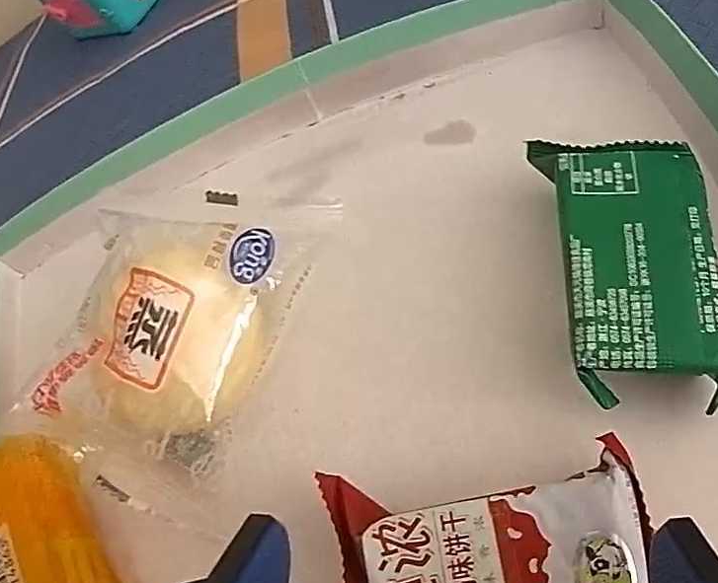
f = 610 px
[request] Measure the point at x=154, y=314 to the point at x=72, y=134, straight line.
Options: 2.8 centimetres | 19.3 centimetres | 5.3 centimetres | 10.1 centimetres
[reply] 19.3 centimetres
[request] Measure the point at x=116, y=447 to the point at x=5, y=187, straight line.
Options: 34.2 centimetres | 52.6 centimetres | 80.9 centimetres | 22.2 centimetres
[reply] 22.2 centimetres
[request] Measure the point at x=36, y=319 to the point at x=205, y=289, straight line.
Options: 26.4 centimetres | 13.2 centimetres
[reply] 13.2 centimetres
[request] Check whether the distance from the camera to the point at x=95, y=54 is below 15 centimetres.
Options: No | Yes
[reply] No
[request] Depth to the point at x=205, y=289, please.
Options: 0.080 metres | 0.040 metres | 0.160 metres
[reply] 0.160 metres
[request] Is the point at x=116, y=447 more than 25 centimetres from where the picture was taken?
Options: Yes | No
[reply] No
